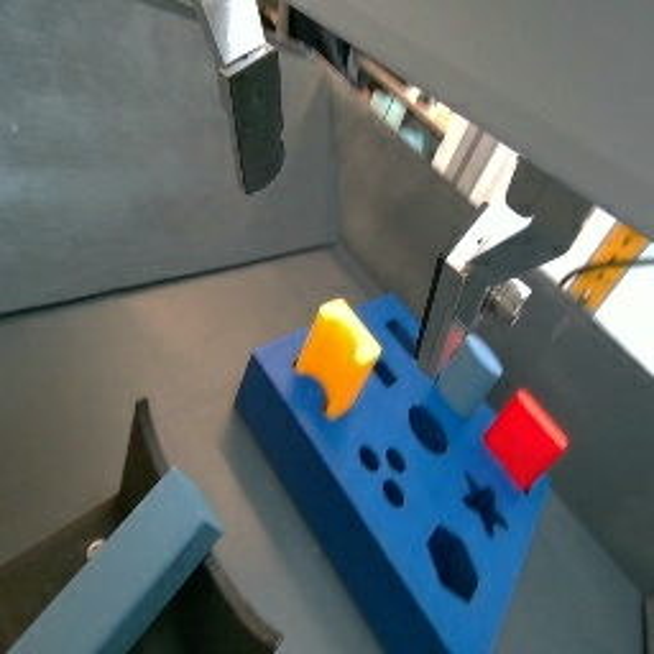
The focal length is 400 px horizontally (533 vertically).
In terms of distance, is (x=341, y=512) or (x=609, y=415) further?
(x=609, y=415)

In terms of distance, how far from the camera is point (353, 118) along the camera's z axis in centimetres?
60.2

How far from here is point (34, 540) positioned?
8.85 inches

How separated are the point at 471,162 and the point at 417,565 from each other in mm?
454

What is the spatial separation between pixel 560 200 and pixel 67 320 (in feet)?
1.14

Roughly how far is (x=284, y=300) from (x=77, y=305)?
213 millimetres

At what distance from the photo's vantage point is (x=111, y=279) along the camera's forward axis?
1.155 feet

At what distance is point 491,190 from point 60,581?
2.967ft

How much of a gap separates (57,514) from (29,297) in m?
0.14

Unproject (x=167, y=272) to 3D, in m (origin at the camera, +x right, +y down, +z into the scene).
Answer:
(-0.151, -0.041, 0.394)

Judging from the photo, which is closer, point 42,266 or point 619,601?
point 42,266

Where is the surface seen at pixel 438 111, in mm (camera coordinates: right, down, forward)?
(587, -803, 1964)

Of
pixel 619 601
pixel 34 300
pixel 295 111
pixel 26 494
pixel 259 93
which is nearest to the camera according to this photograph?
pixel 259 93

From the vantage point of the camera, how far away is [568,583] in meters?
0.41

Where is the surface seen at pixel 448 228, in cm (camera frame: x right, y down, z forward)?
(17.5, -10.0, 54.1)

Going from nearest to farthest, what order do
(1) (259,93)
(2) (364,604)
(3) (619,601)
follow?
1. (1) (259,93)
2. (2) (364,604)
3. (3) (619,601)

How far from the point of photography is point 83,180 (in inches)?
13.28

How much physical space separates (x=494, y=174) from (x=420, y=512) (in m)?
0.73

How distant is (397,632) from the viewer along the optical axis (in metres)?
0.27

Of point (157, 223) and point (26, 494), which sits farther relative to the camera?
point (157, 223)

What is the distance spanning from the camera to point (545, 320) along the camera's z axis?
48.7 cm

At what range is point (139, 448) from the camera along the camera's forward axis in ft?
0.73

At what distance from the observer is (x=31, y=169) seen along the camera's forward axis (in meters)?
0.31
